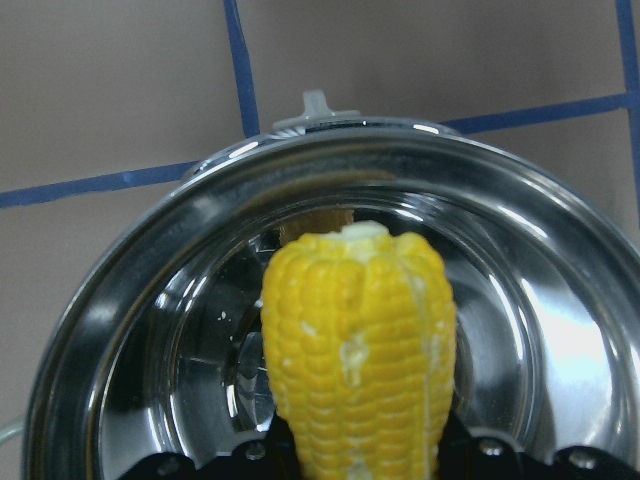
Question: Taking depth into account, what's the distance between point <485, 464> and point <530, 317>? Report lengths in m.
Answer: 0.132

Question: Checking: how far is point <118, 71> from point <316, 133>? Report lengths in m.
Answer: 0.183

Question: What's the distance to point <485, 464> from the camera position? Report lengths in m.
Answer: 0.111

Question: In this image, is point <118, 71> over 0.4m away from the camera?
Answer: Nope

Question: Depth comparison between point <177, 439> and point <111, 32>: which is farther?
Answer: point <111, 32>

